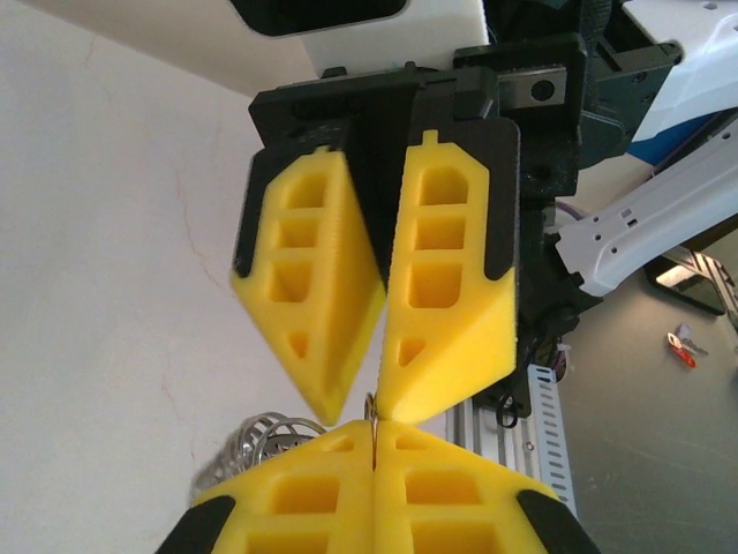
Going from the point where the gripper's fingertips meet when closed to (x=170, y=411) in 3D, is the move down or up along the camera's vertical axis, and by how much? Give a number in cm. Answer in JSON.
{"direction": "down", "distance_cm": 7.4}

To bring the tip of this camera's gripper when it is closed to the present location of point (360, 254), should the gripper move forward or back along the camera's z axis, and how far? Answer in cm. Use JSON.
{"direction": "forward", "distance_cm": 3.0}

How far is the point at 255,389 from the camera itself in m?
0.40

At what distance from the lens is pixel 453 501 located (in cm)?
7.3

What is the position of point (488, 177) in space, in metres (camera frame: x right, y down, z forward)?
(0.026, -0.022, 0.099)

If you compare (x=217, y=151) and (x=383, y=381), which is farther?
(x=217, y=151)

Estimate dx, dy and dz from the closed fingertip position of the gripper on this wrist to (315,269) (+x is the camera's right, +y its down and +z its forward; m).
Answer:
(-0.014, -0.036, 0.011)

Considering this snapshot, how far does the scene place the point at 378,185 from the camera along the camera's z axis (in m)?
0.14

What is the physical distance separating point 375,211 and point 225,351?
31.1 cm

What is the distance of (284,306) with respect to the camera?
0.337 ft

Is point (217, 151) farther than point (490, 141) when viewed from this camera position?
Yes

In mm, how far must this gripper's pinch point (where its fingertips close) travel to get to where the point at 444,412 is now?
389

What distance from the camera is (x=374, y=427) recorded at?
8.7 cm

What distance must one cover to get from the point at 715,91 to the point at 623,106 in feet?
0.21

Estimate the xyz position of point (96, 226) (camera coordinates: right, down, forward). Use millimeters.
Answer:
(-259, -47, 425)

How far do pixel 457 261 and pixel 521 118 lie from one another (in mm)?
62

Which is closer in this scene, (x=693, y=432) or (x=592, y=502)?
(x=592, y=502)

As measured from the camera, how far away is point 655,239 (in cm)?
38.1

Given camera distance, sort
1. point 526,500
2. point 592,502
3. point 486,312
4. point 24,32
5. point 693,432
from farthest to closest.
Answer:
point 693,432 → point 24,32 → point 592,502 → point 486,312 → point 526,500

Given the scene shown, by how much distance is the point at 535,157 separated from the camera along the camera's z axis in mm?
132

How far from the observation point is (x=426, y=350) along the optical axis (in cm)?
8.9

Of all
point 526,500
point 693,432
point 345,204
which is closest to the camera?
point 526,500

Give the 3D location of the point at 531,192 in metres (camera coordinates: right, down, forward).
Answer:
(0.050, -0.026, 0.140)

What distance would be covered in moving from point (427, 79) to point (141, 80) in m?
0.55

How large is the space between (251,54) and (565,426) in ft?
2.07

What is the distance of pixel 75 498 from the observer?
0.31m

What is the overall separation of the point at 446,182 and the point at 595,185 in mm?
741
